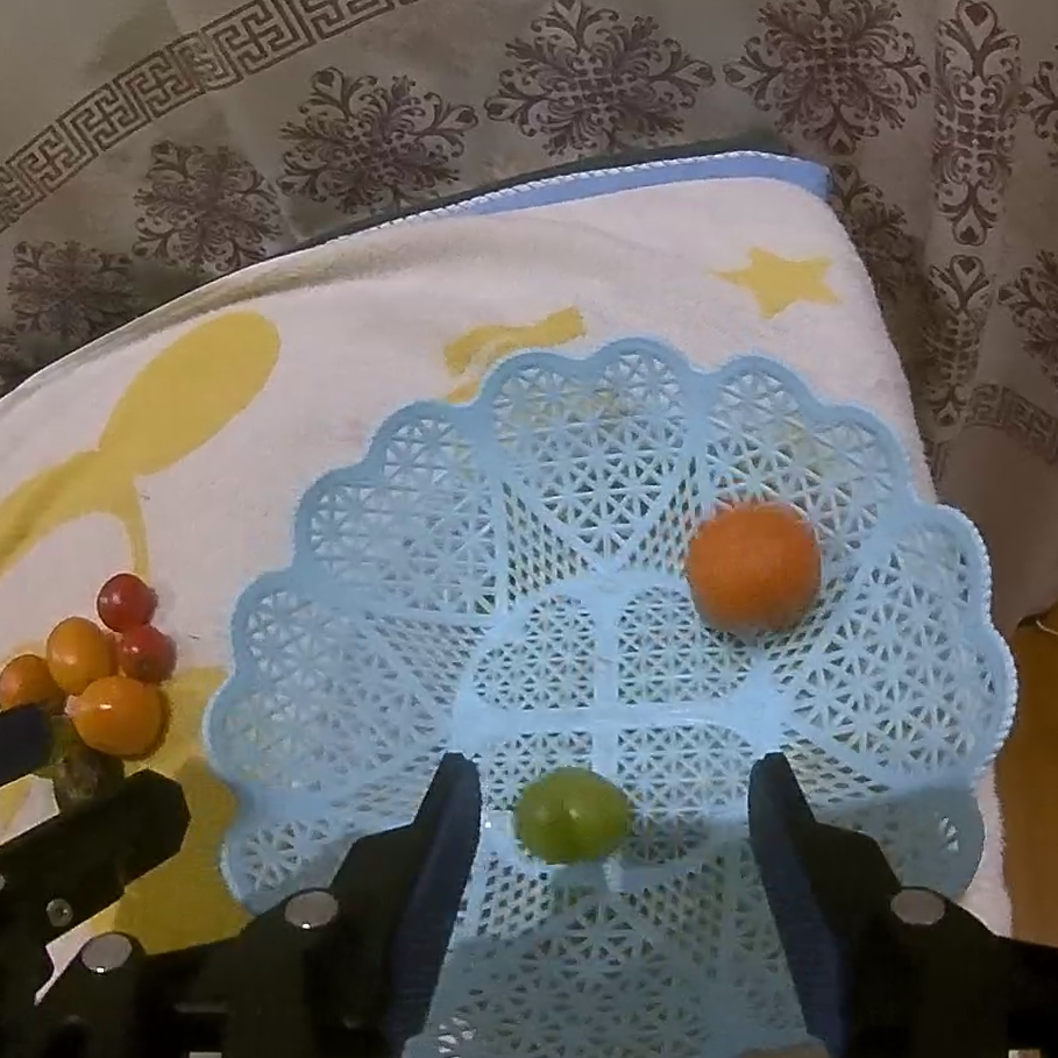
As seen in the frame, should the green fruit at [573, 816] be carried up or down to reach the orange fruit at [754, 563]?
Up.

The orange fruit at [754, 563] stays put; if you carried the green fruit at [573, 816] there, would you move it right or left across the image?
Right.

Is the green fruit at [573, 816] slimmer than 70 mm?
Yes.

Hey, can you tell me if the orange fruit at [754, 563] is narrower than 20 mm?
No.

